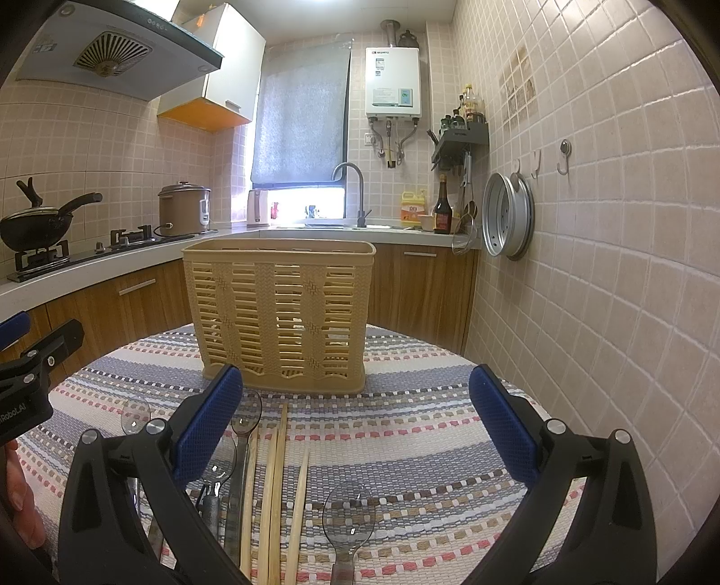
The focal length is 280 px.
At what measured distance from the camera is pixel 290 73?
1.487 meters

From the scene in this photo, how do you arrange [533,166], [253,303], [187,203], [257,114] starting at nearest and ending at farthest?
[253,303] → [533,166] → [187,203] → [257,114]

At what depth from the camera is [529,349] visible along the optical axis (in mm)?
607

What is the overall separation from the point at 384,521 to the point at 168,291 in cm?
85.2

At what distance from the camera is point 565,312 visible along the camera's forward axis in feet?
1.485

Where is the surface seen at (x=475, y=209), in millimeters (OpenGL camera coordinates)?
(472, 341, -1023)

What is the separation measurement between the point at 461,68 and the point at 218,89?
1334mm

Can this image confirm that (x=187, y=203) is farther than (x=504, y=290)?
Yes

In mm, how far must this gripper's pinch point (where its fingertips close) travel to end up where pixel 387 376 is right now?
188

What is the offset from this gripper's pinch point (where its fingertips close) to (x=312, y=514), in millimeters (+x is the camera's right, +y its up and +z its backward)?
(-32, -110, -10)

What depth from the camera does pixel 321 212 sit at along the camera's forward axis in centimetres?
179.3

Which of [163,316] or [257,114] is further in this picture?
[257,114]

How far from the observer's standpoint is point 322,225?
5.594 ft

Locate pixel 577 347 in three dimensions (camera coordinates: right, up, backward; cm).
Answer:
(41.2, -10.2, -39.7)

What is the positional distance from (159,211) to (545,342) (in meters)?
1.530

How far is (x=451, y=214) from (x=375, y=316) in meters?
0.582

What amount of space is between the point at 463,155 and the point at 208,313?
4.008 ft

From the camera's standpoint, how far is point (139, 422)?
17.9cm

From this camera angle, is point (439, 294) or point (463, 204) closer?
point (463, 204)

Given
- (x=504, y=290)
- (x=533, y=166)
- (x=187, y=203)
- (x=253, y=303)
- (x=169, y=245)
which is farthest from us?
(x=187, y=203)

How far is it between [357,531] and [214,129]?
198.9 cm

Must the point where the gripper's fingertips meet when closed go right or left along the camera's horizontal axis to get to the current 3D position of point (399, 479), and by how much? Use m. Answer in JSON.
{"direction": "right", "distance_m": 0.029}

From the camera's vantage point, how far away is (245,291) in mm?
233

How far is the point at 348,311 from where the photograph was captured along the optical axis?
9.69 inches

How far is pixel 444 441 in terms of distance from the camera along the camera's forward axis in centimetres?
21.0

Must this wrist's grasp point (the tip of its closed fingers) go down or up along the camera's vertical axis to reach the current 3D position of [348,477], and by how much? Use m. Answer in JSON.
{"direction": "down", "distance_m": 0.100}

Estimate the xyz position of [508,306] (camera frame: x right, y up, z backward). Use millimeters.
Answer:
(467, -41, -782)
